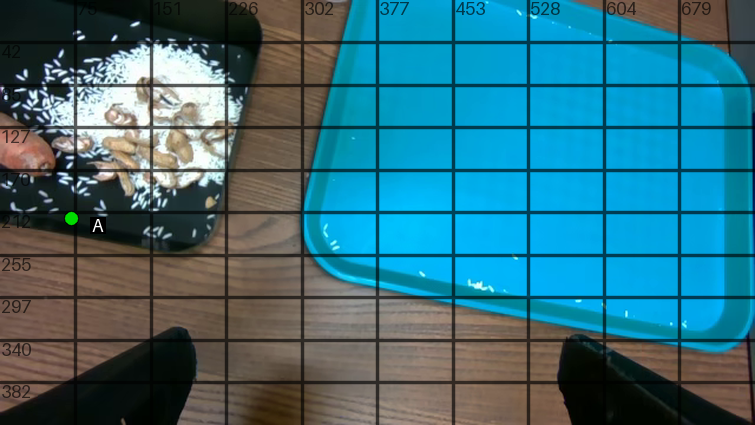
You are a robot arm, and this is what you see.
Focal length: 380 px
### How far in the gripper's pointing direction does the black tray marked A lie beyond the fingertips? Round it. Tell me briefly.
Still 17 centimeters.

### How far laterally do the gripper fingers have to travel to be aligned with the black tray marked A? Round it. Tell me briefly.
22 centimeters to the left, roughly.

